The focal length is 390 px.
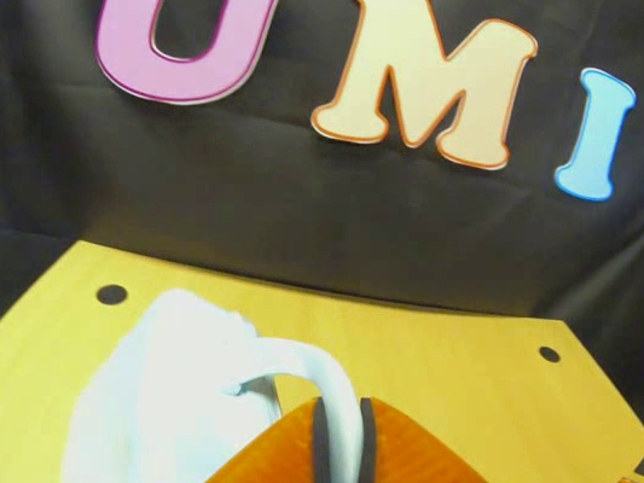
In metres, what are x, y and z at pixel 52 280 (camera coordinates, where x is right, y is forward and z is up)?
(-0.507, 0.595, -0.084)

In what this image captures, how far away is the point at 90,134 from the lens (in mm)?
546

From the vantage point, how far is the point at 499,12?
0.477m

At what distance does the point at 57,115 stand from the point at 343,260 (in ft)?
1.980

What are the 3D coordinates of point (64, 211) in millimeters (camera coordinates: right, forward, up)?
(-496, 624, 62)

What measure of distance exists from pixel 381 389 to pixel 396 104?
0.511 m

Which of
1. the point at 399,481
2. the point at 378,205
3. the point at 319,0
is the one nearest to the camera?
the point at 399,481

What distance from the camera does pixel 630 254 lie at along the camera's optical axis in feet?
2.468

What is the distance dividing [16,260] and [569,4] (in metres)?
1.252

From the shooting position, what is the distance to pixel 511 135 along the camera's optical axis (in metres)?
0.577

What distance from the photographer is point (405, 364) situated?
0.637 metres

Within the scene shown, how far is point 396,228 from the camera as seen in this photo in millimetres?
675

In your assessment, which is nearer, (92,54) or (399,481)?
(399,481)

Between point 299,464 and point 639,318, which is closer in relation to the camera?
point 299,464

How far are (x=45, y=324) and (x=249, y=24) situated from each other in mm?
612

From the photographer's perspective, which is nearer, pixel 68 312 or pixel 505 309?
pixel 68 312

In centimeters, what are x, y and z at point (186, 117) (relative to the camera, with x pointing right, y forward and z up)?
(-21.3, 54.8, 21.6)

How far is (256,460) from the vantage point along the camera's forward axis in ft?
0.305

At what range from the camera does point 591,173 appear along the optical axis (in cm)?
61.9

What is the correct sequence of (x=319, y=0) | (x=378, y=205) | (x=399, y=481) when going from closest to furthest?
(x=399, y=481), (x=319, y=0), (x=378, y=205)

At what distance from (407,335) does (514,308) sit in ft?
1.005

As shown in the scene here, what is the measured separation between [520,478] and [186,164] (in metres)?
0.773

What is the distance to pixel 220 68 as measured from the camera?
503 millimetres
